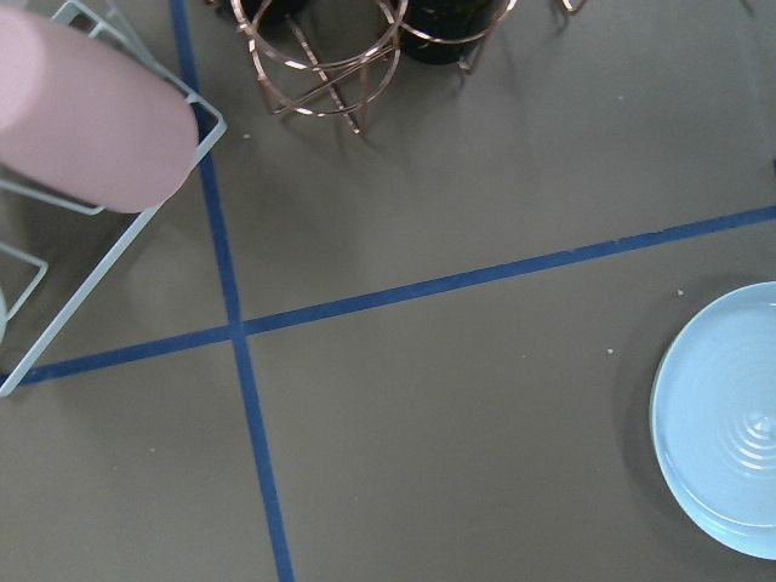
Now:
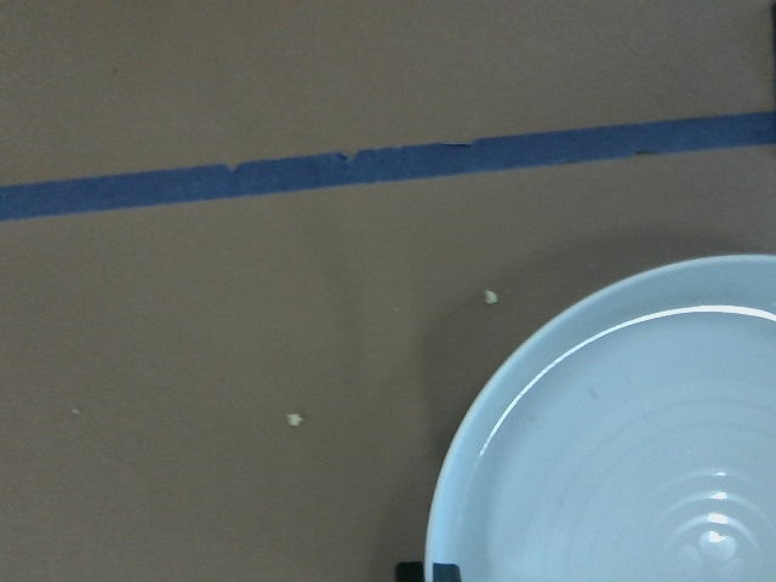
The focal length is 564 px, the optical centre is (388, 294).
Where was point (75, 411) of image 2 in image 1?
[519, 357]
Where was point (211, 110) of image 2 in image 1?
[558, 229]
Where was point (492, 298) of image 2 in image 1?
[681, 293]
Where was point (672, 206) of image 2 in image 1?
[745, 247]
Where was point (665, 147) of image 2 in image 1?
[738, 223]
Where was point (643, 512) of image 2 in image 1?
[754, 373]
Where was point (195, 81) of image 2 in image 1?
[551, 218]
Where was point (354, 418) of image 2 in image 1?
[629, 349]
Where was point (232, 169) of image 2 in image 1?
[569, 252]
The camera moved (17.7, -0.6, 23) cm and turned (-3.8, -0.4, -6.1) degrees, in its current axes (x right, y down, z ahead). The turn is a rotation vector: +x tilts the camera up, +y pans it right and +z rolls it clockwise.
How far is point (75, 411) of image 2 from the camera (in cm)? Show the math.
Same point in image 1: (519, 357)
Lens distortion: small
Corrected for the turn = (519, 357) rotated by (3.8, 0.4, 6.1) degrees = (517, 333)
Parallax in x = 517 - 75 = 442 px
Pixels from centre = 517 - 388 = 129 px
Depth = (focal length * move right - pixels from centre * move ahead) / parallax = (564 * 17.7 - 129 * 23) / 442 = (9982.8 - 2967) / 442 = 7015.8 / 442 = 15.9 cm
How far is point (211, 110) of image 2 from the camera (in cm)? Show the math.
Same point in image 1: (558, 229)
Lens distortion: small
Corrected for the turn = (558, 229) rotated by (3.8, 0.4, 6.1) degrees = (572, 210)
Parallax in x = 572 - 211 = 361 px
Pixels from centre = 572 - 388 = 184 px
Depth = (focal length * move right - pixels from centre * move ahead) / parallax = (564 * 17.7 - 184 * 23) / 361 = (9982.8 - 4232) / 361 = 5750.8 / 361 = 15.9 cm
